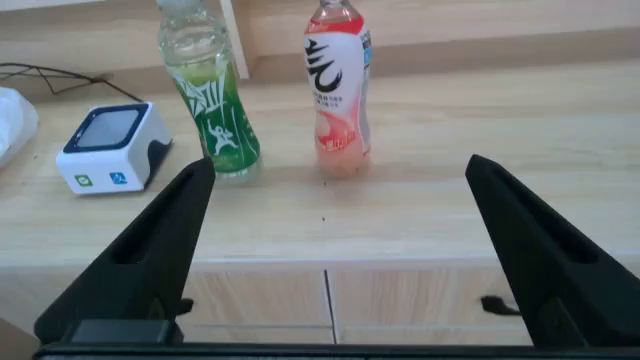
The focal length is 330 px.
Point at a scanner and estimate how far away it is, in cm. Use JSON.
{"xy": [108, 148], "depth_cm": 39.1}
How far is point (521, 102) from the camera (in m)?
0.483
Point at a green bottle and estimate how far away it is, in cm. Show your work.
Pixel: (208, 100)
Opposite edges: (181, 96), (235, 81)
Apparent size = sqrt((235 - 181)^2 + (96 - 81)^2) = 56 px
Real size: about 5.7 cm
Distance from the camera = focal length * real size / apparent size = 330 * 5.7 / 56 = 33.6 cm
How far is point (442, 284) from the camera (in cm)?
33.6
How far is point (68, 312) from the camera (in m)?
0.064
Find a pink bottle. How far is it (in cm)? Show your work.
Pixel: (338, 95)
Opposite edges: (312, 88), (367, 88)
Apparent size = 367 - 312 = 55 px
Real size: about 5.4 cm
Distance from the camera = focal length * real size / apparent size = 330 * 5.4 / 55 = 32.4 cm
